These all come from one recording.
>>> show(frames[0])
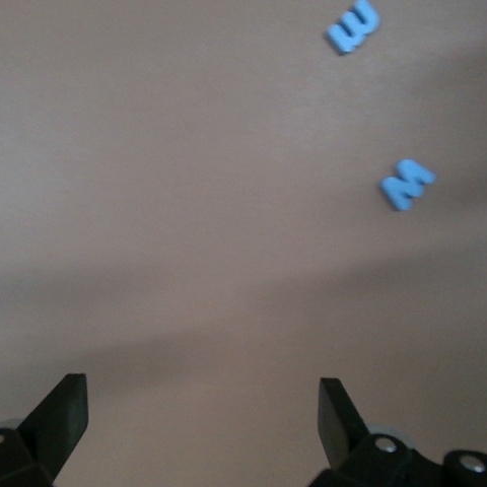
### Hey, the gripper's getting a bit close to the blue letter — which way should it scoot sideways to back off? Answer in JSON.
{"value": "left"}

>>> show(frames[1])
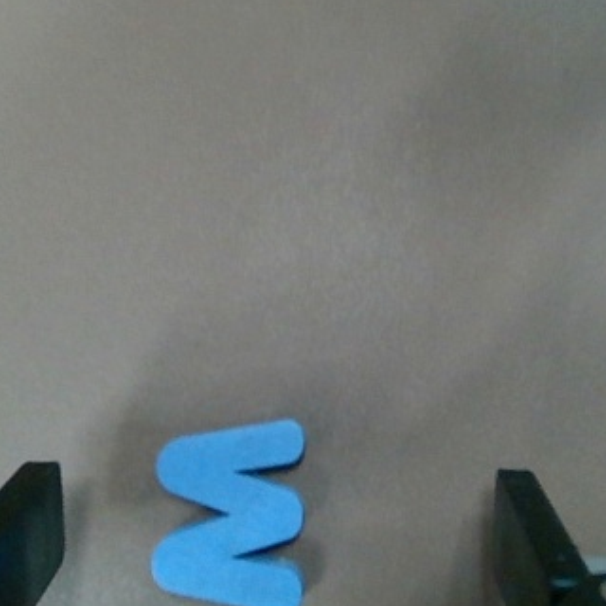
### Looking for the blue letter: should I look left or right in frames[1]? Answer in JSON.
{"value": "left"}

